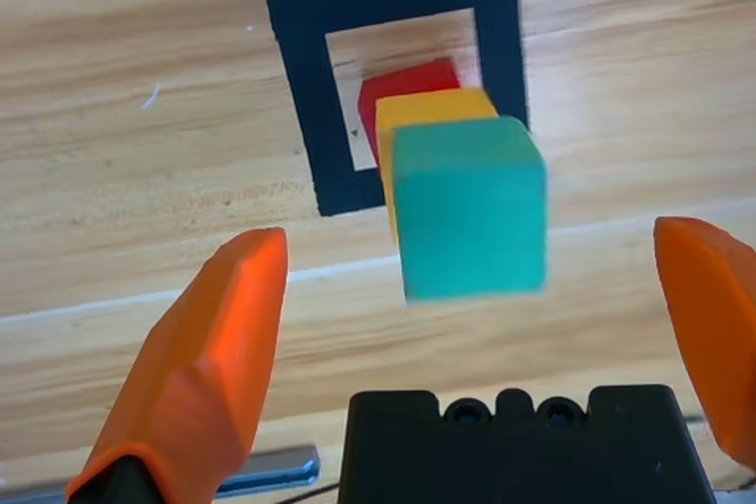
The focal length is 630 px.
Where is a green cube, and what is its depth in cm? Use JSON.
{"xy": [470, 206], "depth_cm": 16.4}
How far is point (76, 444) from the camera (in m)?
0.346
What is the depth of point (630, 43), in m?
0.268
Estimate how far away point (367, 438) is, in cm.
7.5
